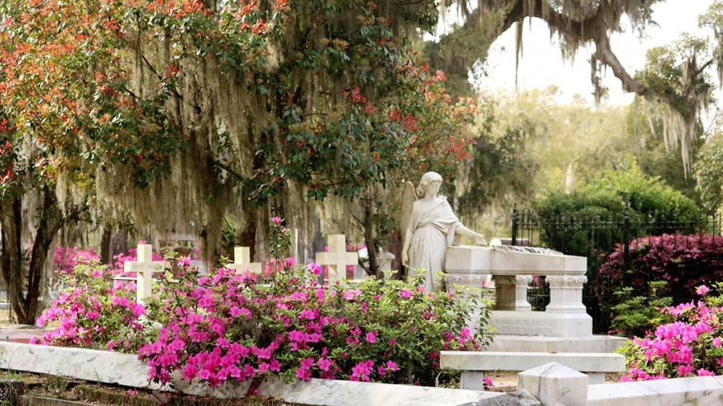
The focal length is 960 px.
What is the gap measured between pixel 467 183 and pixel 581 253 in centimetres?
456

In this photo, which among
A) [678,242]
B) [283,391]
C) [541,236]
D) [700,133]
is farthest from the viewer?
[700,133]

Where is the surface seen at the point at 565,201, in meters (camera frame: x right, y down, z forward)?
(4.37, -0.03, 20.45)

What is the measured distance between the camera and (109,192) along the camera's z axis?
40.6ft

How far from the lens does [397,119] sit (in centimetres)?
1440

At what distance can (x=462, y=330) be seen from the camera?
7.29m

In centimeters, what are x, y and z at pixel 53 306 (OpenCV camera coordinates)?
(-275, 93, 854)

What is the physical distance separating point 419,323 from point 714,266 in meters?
9.45

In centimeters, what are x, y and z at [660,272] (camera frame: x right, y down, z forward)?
(486, 112, 1554)

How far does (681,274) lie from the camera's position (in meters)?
15.4

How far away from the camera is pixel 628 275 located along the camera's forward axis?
52.7 ft

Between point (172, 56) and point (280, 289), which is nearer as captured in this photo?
point (280, 289)

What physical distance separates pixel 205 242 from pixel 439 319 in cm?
721

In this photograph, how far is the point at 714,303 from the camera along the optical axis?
342 inches

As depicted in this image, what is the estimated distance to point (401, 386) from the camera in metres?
5.63

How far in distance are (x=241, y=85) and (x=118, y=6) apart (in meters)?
1.80

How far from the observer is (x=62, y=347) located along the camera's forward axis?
7887 millimetres

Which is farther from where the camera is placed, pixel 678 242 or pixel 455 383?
pixel 678 242

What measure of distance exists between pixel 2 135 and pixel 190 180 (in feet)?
9.09

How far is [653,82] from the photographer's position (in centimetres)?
2248

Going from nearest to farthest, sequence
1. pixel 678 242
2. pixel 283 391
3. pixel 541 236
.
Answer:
pixel 283 391 → pixel 678 242 → pixel 541 236

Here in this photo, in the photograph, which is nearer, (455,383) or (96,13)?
(455,383)

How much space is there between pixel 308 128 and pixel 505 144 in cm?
1107
